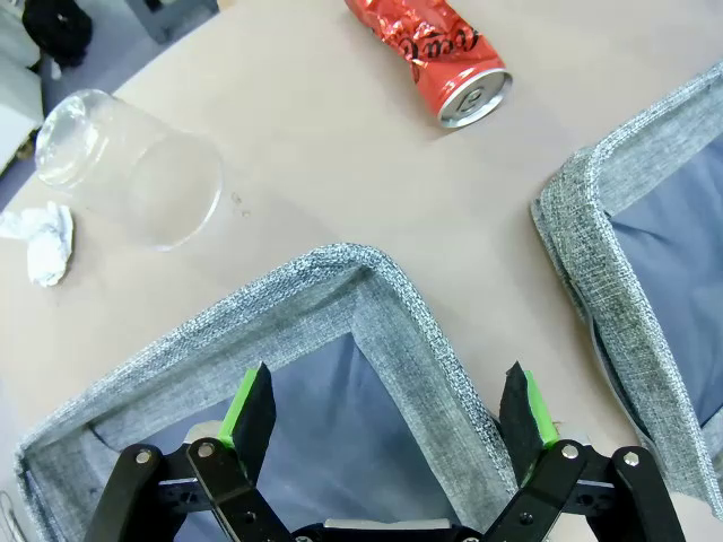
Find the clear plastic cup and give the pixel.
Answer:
(130,169)

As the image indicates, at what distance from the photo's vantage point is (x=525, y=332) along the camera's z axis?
0.737ft

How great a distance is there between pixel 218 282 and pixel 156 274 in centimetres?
5.3

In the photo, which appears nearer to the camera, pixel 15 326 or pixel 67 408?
pixel 67 408

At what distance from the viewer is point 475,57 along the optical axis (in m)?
0.196

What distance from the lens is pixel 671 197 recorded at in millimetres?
212

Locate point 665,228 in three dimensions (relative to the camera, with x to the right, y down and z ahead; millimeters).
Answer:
(190, -31, 211)

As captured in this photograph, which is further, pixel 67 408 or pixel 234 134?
pixel 234 134

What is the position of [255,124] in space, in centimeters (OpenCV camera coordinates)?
(-7.7, -10.6, 26.4)

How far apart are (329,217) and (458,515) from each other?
198 mm

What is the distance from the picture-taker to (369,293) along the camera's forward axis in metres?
0.223

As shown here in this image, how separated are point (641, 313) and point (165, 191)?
299mm

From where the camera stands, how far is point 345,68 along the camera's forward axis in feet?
0.850

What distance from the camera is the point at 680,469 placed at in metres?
0.156

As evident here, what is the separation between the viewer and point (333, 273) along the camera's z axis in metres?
0.167

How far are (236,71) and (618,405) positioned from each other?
0.350 meters

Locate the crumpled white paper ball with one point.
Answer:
(40, 242)

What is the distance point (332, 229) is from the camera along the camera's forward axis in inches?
9.77

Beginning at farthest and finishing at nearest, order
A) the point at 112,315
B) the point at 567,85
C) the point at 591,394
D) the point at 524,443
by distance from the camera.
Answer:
1. the point at 112,315
2. the point at 567,85
3. the point at 591,394
4. the point at 524,443
